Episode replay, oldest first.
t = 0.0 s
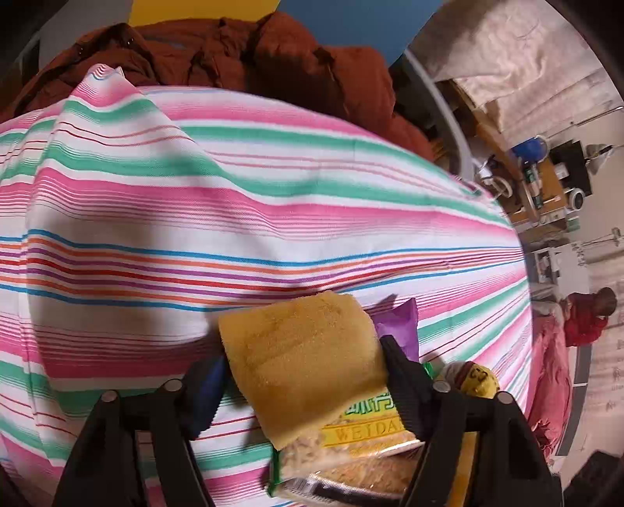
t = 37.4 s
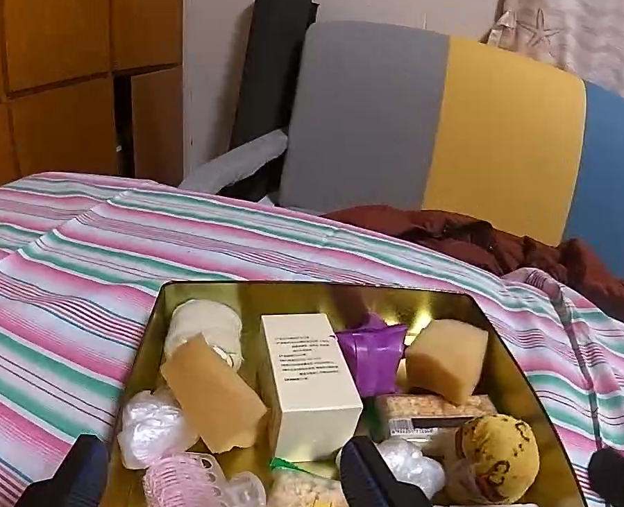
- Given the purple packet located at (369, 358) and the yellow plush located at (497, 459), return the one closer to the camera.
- the yellow plush
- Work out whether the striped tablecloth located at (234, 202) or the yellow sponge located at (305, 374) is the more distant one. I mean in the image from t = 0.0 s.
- the striped tablecloth
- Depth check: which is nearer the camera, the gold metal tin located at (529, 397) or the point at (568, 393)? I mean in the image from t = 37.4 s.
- the gold metal tin located at (529, 397)
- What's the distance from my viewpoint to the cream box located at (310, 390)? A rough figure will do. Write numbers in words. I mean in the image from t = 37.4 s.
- twenty-four centimetres
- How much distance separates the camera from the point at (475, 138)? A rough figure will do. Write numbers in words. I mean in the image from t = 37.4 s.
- ninety-eight centimetres
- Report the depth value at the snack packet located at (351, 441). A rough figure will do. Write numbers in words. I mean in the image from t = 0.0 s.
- ten centimetres
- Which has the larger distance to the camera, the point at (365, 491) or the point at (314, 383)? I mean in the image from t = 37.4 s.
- the point at (314, 383)
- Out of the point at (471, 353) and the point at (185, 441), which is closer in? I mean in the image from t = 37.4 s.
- the point at (185, 441)
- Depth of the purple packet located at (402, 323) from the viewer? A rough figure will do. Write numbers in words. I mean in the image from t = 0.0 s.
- fourteen centimetres
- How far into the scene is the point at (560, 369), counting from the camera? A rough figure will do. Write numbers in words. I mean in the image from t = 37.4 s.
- thirty-eight centimetres
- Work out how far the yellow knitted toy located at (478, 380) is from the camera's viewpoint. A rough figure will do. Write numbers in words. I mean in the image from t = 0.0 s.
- fourteen centimetres
